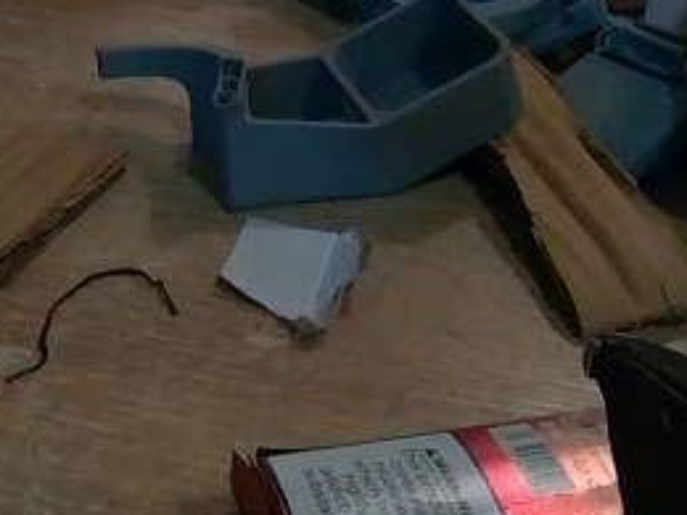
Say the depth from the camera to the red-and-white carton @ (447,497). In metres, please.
0.218
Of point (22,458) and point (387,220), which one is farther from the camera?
point (387,220)
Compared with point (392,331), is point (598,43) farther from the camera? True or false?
True
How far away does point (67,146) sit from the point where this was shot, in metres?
0.337
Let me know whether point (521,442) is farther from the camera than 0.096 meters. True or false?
True
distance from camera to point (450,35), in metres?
0.364
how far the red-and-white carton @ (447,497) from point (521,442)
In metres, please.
0.024
